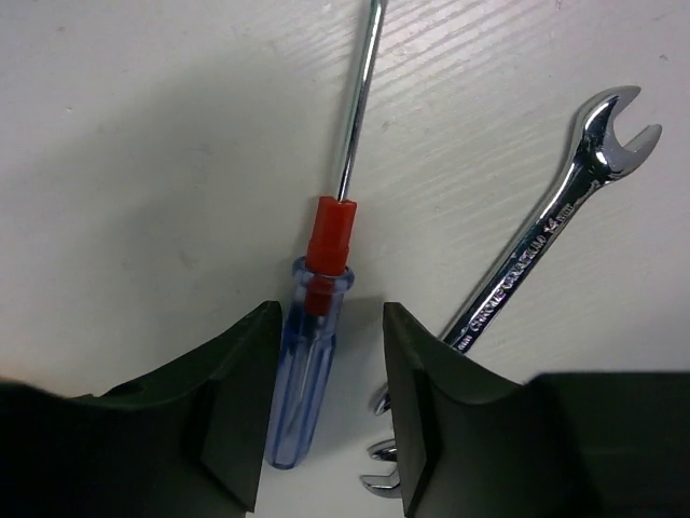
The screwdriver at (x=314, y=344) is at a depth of 145 mm.
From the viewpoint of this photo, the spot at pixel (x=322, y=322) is 142 mm away.
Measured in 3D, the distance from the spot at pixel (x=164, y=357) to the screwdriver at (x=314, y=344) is 57 mm.
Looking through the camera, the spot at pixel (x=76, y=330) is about 146 mm away.
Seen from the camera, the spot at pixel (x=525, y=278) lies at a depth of 159 mm.
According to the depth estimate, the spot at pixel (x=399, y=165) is 140 mm from the camera.
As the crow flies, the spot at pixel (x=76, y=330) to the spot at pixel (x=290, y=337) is 76 mm.
